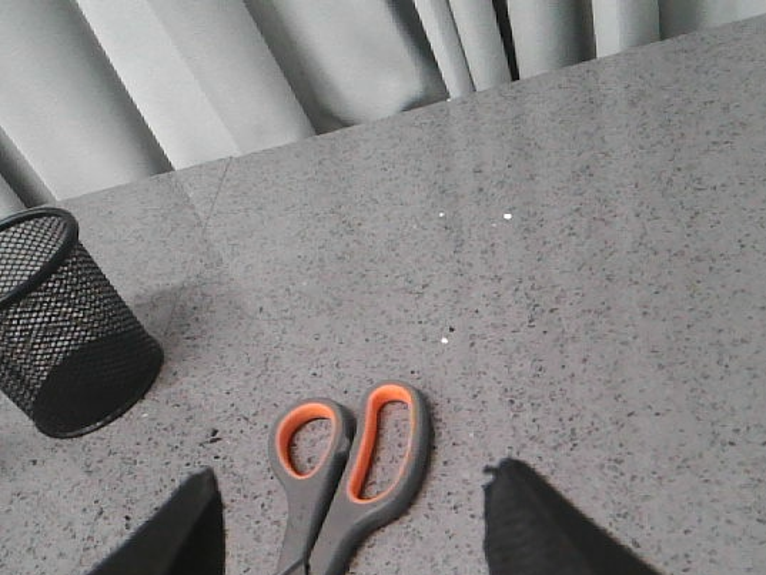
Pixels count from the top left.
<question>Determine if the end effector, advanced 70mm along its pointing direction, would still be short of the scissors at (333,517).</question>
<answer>yes</answer>
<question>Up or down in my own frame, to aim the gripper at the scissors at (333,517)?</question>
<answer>down</answer>
